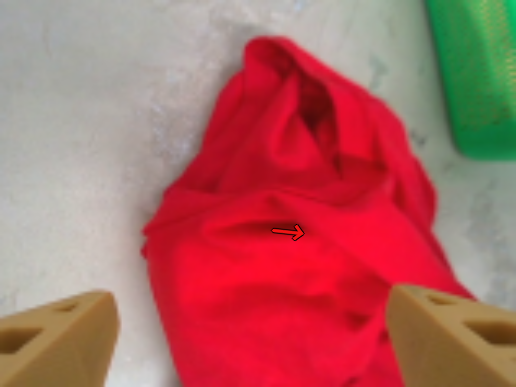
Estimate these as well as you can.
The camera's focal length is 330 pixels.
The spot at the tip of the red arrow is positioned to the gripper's right.
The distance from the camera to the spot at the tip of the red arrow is 181mm.
